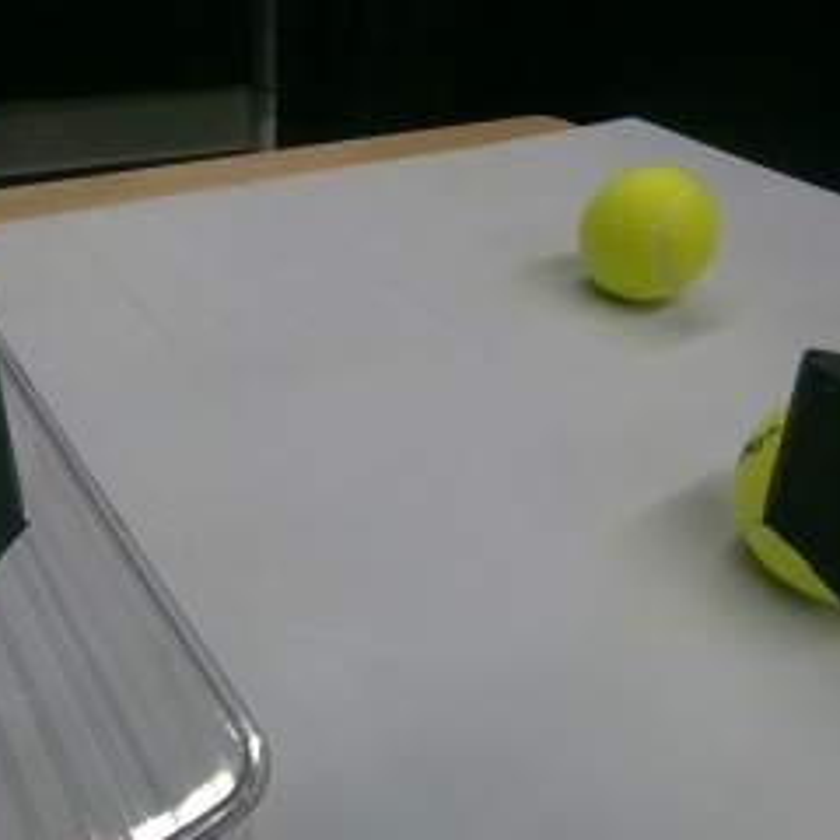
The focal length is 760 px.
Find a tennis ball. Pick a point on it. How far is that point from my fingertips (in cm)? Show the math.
Where the fingertips would meet: pixel (390, 387), depth ~ 10.8 cm
Tennis ball: pixel (649, 222), depth ~ 35.5 cm
Forward = object depth - fingertip depth = 35.5 - 10.8 = 24.7 cm
Right of the fingertips ~ 13.2 cm
Down from the fingertips ~ -8.9 cm
Straight-line distance = sqrt(forward**2 + right**2 + down**2) = sqrt(24.7**2 + 13.2**2 + (-8.9)**2) = 29.4 cm
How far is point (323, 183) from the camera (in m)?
0.50
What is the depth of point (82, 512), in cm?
24.1
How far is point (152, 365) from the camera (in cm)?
31.1
